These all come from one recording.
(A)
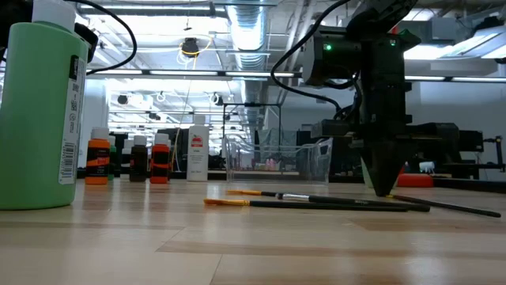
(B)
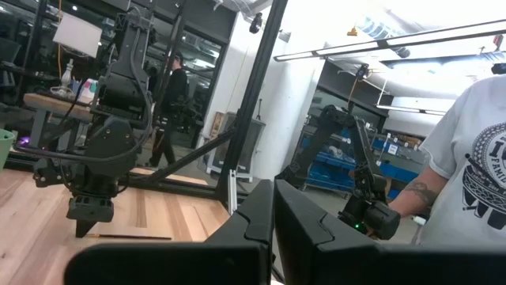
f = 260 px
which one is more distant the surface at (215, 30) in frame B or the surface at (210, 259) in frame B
Looks like the surface at (215, 30) in frame B.

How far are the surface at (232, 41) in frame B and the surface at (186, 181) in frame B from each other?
Just about 4.02 m.

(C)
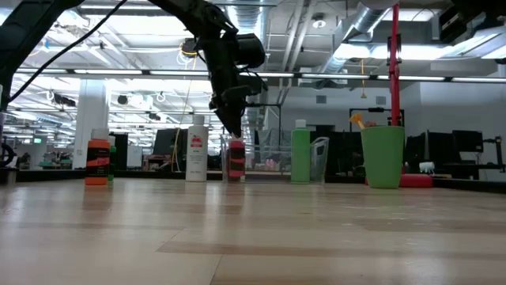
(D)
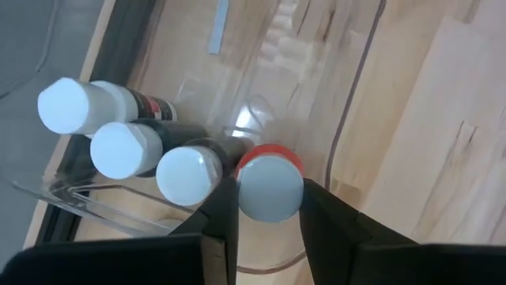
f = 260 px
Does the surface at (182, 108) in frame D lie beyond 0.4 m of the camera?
No.

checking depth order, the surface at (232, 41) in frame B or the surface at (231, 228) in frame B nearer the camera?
It looks like the surface at (231, 228) in frame B is nearer.

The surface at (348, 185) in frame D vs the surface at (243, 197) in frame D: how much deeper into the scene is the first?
Depth difference is 0.12 m.

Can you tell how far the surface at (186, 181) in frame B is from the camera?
The depth is 0.84 m.

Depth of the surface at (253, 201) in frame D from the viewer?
0.09 m from the camera.

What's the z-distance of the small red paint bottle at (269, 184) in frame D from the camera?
It's about 0.09 m away.

